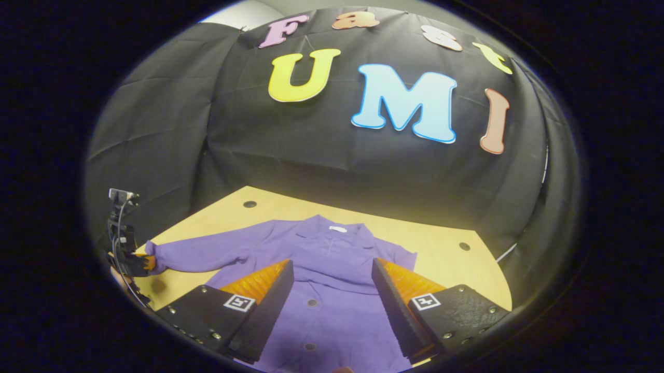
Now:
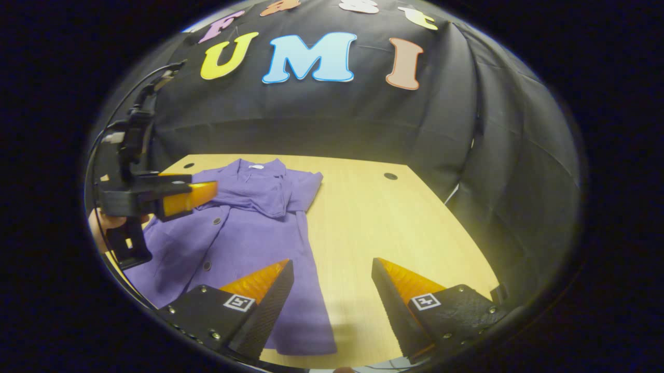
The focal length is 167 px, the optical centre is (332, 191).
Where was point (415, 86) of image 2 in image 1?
[501, 149]
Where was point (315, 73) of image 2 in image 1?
[416, 126]
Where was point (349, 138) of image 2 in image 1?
[435, 204]
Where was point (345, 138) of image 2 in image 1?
[431, 203]
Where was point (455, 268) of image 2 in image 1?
out of view
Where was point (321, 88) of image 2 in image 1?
[419, 147]
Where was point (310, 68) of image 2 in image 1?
[410, 117]
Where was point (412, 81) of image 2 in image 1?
[499, 143]
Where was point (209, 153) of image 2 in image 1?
[273, 191]
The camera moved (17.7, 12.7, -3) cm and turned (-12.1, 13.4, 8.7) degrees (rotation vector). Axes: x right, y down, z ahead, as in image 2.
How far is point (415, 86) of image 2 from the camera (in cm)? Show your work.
Match in image 1: (501, 149)
Lens distortion: too large to triangulate
Depth by eye: about 48.9 cm
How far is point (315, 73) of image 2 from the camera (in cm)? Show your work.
Match in image 1: (416, 126)
Lens distortion: too large to triangulate
Depth by eye: about 46.4 cm
